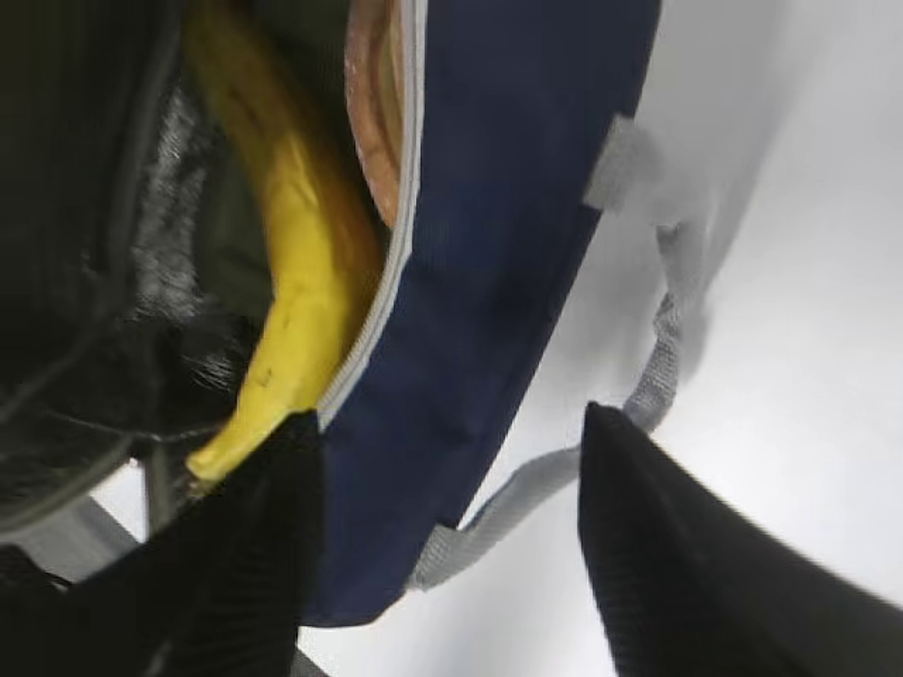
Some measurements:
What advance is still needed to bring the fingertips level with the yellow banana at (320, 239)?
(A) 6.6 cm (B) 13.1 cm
B
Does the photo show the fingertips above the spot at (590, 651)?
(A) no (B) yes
B
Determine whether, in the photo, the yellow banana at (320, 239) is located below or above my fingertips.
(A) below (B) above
B
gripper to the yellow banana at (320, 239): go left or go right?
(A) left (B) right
A
